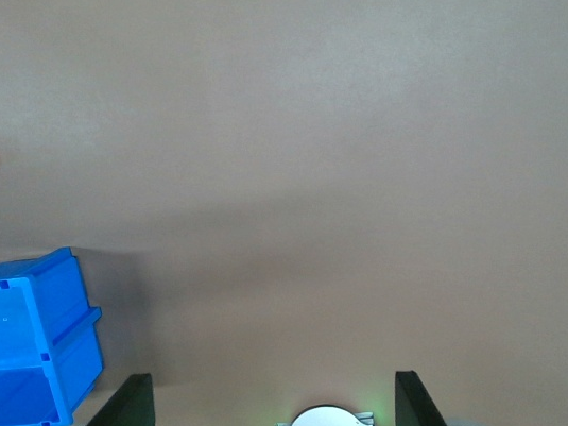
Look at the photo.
- distance camera to the spot at pixel (187, 263): 718 millimetres.
- camera range to the spot at pixel (383, 176): 658 millimetres.
- camera-to-spot at pixel (161, 389) distance: 779 millimetres.
- range the spot at pixel (118, 278) to the spot at pixel (383, 176): 492 millimetres.
- depth reading for the spot at pixel (372, 145): 649 millimetres.
- depth at the spot at pixel (463, 179): 649 millimetres.
- the spot at pixel (187, 263) to the spot at pixel (161, 389) straight line: 264 millimetres.
- the spot at pixel (463, 179) → the spot at pixel (372, 145) length: 158 millimetres.
